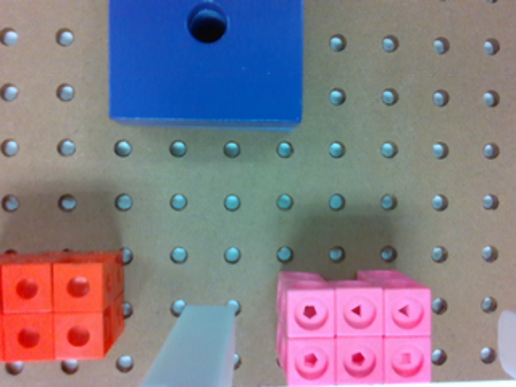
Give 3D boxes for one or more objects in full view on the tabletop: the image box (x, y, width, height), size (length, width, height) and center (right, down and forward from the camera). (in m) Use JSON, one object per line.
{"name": "red cube block", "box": [53, 252, 71, 61], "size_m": [0.022, 0.020, 0.039], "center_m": [-0.070, 0.035, 0.214]}
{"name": "red cube block", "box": [110, 293, 14, 49], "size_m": [0.017, 0.003, 0.024], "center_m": [-0.062, 0.056, 0.223]}

